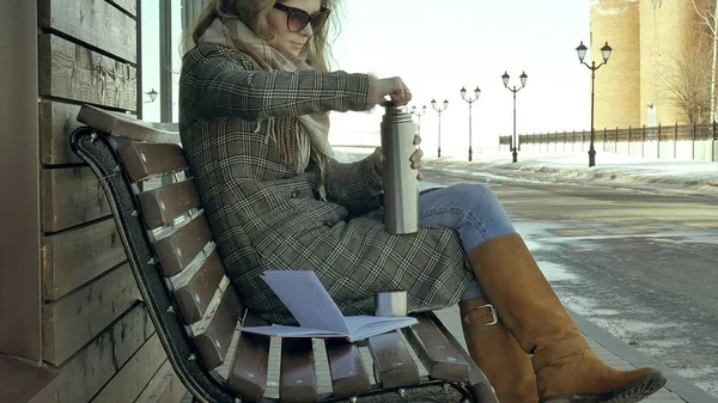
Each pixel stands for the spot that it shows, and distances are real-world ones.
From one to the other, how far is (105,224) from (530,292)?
1252 mm

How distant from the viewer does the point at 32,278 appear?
256cm

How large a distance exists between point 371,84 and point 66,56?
894mm

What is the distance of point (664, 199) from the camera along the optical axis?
22.3 meters

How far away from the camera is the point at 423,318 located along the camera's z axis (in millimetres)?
3469

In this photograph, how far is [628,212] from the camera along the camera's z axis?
60.2 feet

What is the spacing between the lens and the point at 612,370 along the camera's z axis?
311 centimetres

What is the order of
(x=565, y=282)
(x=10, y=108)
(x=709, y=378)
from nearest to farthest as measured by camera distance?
(x=10, y=108) < (x=709, y=378) < (x=565, y=282)

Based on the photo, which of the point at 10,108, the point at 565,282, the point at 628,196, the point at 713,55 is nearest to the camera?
the point at 10,108

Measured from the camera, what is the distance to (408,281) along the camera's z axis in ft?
11.2

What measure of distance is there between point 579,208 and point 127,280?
16.4 meters

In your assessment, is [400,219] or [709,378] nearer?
[400,219]

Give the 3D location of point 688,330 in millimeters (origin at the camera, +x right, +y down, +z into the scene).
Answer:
(2127, 834, 7305)

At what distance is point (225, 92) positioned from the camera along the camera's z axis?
3.29 m

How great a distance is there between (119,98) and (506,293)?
53.8 inches

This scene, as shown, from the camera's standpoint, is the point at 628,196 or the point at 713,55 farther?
the point at 713,55

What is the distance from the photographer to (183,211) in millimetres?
3166

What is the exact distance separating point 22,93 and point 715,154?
4161cm

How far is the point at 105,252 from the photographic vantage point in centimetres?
325

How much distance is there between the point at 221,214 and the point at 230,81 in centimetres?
41

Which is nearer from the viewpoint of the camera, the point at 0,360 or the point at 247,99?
the point at 0,360

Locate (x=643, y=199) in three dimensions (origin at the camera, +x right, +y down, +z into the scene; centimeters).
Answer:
(562, -5, 2238)

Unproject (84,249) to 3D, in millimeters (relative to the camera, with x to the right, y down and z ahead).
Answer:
(-715, 125, 2949)
